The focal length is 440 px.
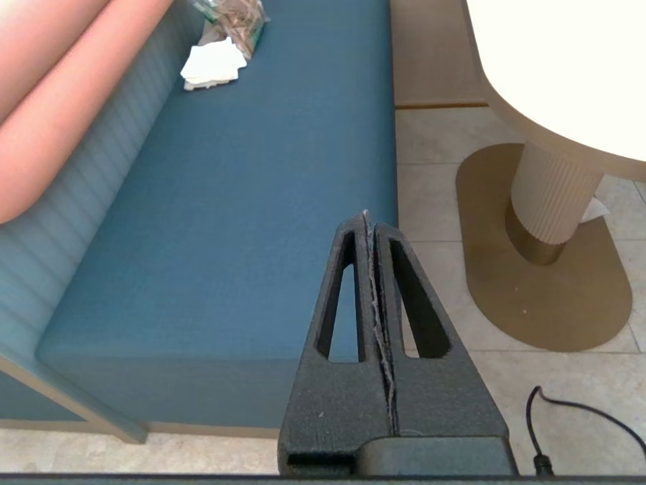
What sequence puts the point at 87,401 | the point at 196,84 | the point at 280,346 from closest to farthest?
the point at 280,346 → the point at 87,401 → the point at 196,84

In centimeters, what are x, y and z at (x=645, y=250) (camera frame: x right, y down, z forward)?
(84.8, 2.2, 112.6)

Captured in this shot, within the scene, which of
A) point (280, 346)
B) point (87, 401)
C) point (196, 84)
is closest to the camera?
point (280, 346)

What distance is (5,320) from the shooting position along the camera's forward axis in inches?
23.74

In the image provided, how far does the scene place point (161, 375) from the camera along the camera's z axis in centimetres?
65.6

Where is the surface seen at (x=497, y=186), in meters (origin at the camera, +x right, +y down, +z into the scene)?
(0.525, -0.167, 1.308)

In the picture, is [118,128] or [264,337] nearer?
[264,337]

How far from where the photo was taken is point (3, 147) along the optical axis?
22.48 inches

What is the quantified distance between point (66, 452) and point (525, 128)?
1147mm

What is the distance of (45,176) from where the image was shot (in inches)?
24.44

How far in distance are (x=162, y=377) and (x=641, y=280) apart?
1.13 meters

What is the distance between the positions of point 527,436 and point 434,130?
3.377 ft

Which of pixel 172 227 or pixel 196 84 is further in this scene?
pixel 196 84

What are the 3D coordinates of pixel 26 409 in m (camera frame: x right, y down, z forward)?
(-0.604, 0.339, 0.874)

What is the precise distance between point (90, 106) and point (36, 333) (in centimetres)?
36.7

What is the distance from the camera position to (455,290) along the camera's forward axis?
111.1 centimetres

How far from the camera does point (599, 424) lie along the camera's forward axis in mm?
873

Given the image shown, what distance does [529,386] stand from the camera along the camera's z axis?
3.064ft

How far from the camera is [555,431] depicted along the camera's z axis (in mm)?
874

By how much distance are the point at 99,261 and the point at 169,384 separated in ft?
0.76

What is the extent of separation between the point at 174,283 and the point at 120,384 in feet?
0.68

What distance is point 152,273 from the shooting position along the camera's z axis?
68.4cm

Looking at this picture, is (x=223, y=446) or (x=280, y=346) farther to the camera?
(x=223, y=446)
